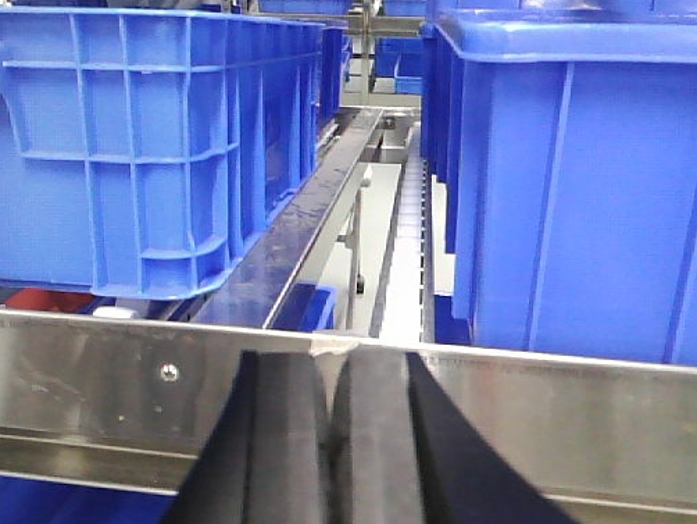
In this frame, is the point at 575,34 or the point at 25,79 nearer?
the point at 575,34

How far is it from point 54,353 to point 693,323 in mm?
305

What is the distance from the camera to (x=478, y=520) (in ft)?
0.238

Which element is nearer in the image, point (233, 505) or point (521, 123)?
point (233, 505)

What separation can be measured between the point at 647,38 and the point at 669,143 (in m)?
0.048

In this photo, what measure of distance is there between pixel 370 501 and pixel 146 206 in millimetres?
326

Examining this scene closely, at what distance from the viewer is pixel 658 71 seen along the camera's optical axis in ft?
0.940

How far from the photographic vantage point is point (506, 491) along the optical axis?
7.9cm

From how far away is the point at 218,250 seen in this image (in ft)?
1.347

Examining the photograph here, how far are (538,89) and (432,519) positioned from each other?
25.2 centimetres

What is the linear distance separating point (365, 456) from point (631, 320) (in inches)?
11.01

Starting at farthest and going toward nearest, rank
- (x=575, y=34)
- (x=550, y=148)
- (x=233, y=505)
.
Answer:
(x=550, y=148), (x=575, y=34), (x=233, y=505)

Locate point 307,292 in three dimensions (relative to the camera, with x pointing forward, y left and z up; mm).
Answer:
(444, 26, -20)

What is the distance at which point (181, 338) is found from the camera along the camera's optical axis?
13.08 inches

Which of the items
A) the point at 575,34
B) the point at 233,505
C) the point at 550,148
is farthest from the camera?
the point at 550,148

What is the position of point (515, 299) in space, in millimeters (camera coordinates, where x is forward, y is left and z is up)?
(340, -81, -18)

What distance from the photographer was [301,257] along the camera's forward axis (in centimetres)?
43.7

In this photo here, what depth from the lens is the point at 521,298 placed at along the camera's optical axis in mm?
339

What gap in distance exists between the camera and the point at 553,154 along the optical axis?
0.309 metres

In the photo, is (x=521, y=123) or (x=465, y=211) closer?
(x=521, y=123)

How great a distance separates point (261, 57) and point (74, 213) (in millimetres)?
171

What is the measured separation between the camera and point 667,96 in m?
0.290

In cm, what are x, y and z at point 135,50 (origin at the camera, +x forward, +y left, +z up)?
(34.9, 11.0, 10.9)
